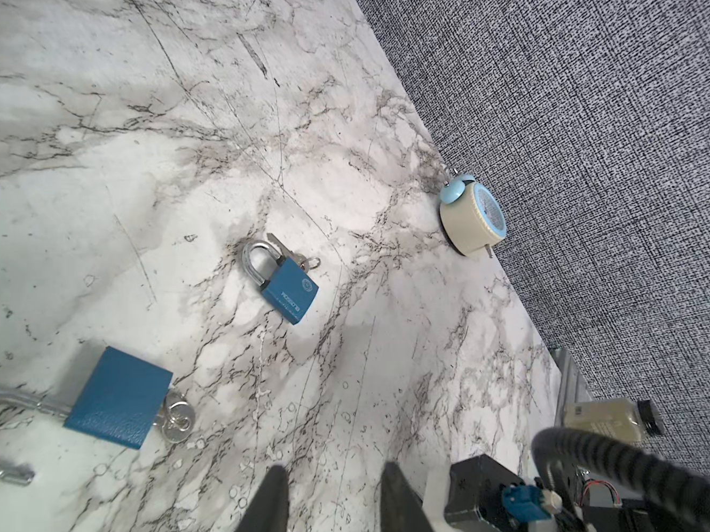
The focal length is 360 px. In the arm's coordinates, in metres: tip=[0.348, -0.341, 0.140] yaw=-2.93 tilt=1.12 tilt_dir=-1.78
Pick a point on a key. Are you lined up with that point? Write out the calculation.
Key: at (179, 422)
Spot straight below the gripper: (162, 488)
Gap right in the image ~ 0.000 m
Gap up in the image ~ 0.029 m
Image right, in the arm's axes = (cos(yaw), sin(yaw)) = (cos(-2.93), sin(-2.93)) = (-0.978, -0.210)
Image up, in the arm's axes = (-sin(yaw), cos(yaw)) = (0.210, -0.978)
Move = gap right * image right + gap up * image up = 0.000 * (-0.978, -0.210) + 0.029 * (0.210, -0.978) = (0.006, -0.028) m
Target = tip + move = (0.348, -0.341) + (0.006, -0.028) = (0.354, -0.369) m
Distance to move = sqrt(0.006**2 + (-0.028)**2) = 0.029 m
Lined up (within 0.02 m)? 0.029 >= 0.02, so no
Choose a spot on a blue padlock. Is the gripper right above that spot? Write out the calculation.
Blue padlock: at (118, 397)
Spot straight below the gripper: (162, 488)
Gap right in the image ~ -0.032 m
Gap up in the image ~ 0.037 m
Image right, in the arm's axes = (cos(yaw), sin(yaw)) = (cos(-2.93), sin(-2.93)) = (-0.978, -0.210)
Image up, in the arm's axes = (-sin(yaw), cos(yaw)) = (0.210, -0.978)
Move = gap right * image right + gap up * image up = -0.032 * (-0.978, -0.210) + 0.037 * (0.210, -0.978) = (0.039, -0.029) m
Target = tip + move = (0.348, -0.341) + (0.039, -0.029) = (0.387, -0.370) m
Distance to move = sqrt(0.039**2 + (-0.029)**2) = 0.049 m
Lined up (within 0.02 m)? 0.049 >= 0.02, so no
